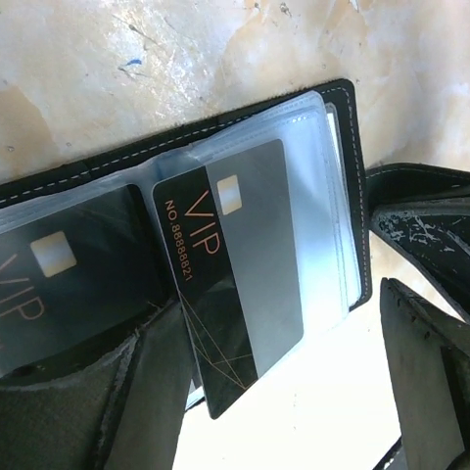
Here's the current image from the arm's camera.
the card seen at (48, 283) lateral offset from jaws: 0.07 m to the left
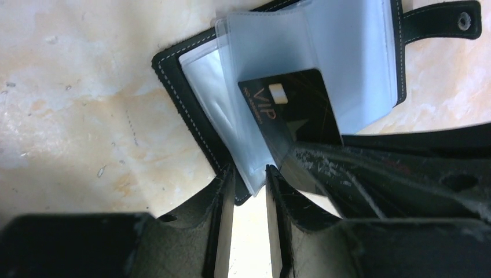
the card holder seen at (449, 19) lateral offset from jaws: 0.12 m to the right
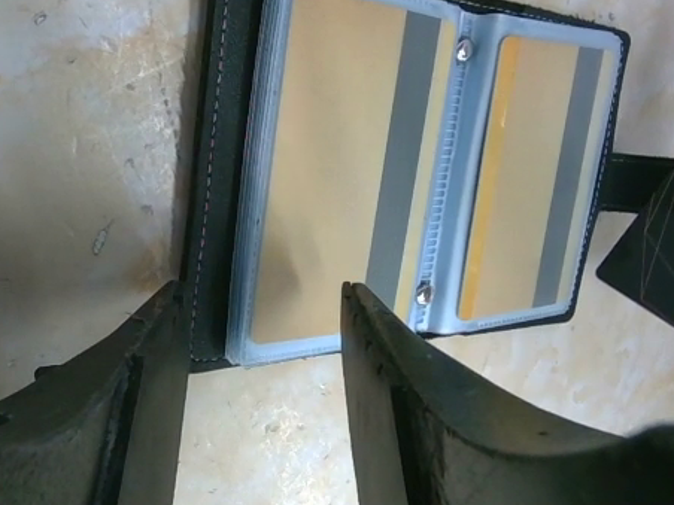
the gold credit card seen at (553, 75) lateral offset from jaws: 0.09 m to the right
